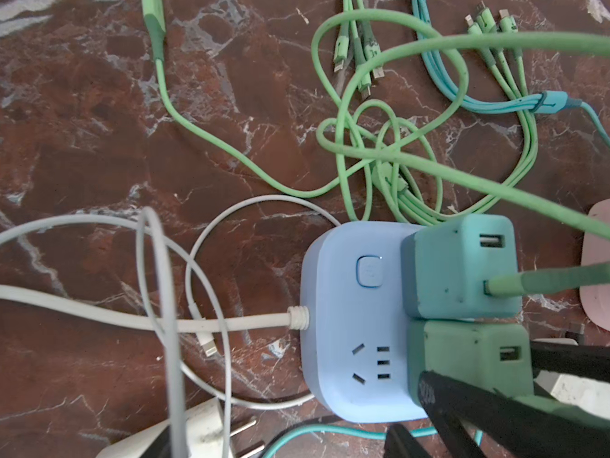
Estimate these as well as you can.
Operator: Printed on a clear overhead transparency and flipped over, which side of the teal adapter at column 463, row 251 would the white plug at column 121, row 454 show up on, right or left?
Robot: Right
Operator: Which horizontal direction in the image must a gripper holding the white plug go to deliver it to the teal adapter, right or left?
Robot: Right
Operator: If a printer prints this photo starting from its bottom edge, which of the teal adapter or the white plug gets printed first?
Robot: The white plug
